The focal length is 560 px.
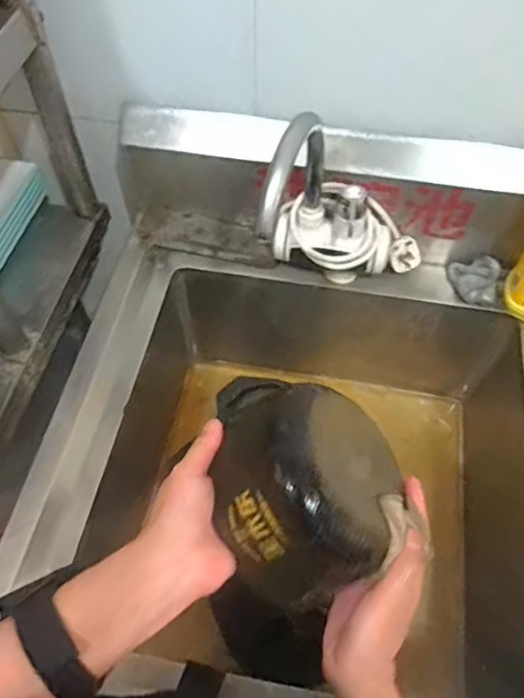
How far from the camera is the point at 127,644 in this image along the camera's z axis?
33.5 centimetres

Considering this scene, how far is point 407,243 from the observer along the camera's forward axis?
0.788m

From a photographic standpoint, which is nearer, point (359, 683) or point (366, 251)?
point (359, 683)

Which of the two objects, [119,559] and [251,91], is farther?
[251,91]

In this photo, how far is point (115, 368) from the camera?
2.360 ft

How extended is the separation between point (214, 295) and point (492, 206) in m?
0.423

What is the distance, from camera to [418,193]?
28.81 inches

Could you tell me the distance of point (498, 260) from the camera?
807mm

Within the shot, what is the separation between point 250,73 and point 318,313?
0.360 metres

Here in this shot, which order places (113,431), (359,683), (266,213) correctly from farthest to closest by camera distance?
(113,431)
(266,213)
(359,683)

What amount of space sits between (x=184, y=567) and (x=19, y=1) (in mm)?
606

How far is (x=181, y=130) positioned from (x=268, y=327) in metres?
0.337

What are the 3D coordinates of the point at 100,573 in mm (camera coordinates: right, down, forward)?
(-101, 140, 347)

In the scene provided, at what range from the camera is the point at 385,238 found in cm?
74.8

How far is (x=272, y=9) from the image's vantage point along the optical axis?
0.659m

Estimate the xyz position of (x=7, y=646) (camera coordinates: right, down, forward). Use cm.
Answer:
(-14.5, 16.9, 31.7)

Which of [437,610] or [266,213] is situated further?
[437,610]

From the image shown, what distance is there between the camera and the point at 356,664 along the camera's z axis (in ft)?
1.263

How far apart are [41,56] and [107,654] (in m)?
0.638

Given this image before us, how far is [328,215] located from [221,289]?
0.214 m

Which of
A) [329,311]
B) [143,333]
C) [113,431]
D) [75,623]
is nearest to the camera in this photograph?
[75,623]

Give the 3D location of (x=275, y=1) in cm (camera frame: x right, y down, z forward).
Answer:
(1.6, -40.8, 65.2)

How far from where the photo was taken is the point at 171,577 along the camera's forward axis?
343mm
